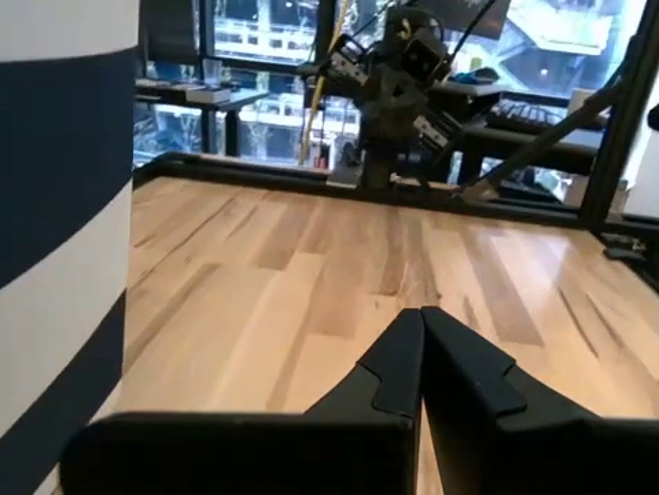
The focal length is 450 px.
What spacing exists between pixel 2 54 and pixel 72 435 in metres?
0.18

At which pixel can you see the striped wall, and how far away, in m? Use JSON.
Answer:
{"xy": [19, 179], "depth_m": 0.143}

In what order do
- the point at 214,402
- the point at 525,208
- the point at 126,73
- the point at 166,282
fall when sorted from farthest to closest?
the point at 525,208 → the point at 166,282 → the point at 214,402 → the point at 126,73

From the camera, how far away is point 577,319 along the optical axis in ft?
1.56

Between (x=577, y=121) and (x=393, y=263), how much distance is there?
1.391 feet

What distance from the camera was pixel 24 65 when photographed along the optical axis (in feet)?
0.45

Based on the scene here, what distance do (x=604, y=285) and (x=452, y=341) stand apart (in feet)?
1.95

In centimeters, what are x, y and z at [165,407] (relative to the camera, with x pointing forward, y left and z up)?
(32.8, 11.7, -11.5)

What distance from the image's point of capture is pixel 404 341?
0.08 metres

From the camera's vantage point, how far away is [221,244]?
58.7 cm

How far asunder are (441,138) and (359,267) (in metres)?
0.20

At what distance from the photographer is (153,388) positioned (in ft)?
1.13

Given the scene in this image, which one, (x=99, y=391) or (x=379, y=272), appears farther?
(x=379, y=272)

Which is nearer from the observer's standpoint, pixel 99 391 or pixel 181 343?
pixel 99 391

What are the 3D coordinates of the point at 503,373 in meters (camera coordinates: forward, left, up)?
(0.067, -0.027, -0.020)

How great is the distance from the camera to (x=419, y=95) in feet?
1.84

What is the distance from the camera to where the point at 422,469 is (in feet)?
0.95

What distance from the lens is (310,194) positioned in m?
0.82
